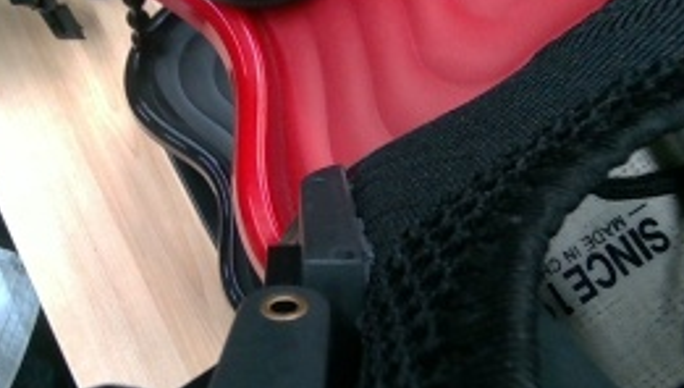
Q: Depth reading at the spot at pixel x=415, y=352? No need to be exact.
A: Approximately 69mm
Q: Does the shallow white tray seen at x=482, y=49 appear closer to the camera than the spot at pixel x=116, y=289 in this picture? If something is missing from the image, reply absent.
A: absent
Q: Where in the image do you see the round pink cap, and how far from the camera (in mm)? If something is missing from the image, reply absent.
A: absent
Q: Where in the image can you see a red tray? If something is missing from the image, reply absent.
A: x=488, y=1
